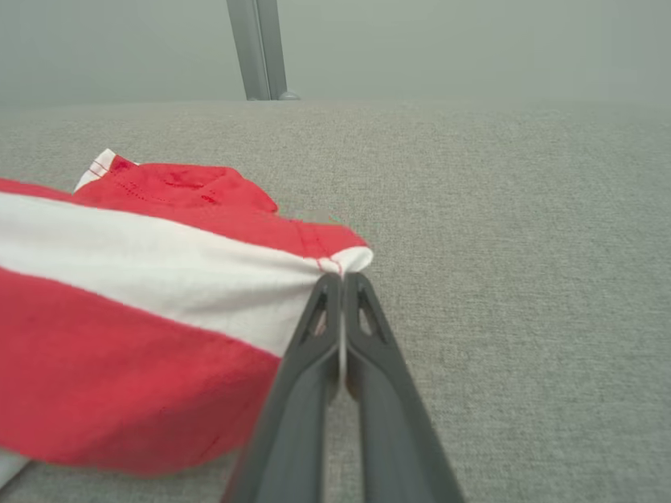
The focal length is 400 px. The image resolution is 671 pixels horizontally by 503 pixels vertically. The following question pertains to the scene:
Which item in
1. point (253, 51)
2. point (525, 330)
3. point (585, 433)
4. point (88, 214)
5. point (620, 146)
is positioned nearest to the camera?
point (88, 214)

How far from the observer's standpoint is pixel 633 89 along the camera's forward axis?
2.020 feet

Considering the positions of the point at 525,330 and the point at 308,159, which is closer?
the point at 525,330

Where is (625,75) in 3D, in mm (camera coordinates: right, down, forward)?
(445, -271, 604)

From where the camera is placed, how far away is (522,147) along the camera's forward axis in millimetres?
282

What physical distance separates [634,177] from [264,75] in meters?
0.55

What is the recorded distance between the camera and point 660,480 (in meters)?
0.13

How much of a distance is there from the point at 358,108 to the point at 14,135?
28.9cm

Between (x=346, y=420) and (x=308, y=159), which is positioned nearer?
(x=346, y=420)

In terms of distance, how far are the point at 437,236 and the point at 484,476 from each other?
0.379ft

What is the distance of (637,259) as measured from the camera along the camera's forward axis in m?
0.20

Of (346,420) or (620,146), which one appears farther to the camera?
(620,146)

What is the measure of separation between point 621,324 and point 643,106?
0.917 ft

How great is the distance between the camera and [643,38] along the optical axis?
22.27 inches

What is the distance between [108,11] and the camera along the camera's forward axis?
58.4 centimetres

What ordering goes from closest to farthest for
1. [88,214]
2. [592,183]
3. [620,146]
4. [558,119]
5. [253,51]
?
[88,214] → [592,183] → [620,146] → [558,119] → [253,51]

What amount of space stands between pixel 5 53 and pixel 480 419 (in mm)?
873

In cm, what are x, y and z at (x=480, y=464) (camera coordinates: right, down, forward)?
(4.9, 7.3, 13.5)

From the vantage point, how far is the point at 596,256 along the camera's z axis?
0.662 ft

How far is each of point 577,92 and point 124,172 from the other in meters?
0.68

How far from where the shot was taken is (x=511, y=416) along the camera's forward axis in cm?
14.6

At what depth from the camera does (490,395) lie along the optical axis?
0.495ft

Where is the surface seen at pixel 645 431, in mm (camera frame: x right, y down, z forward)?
(112, 65, 141)
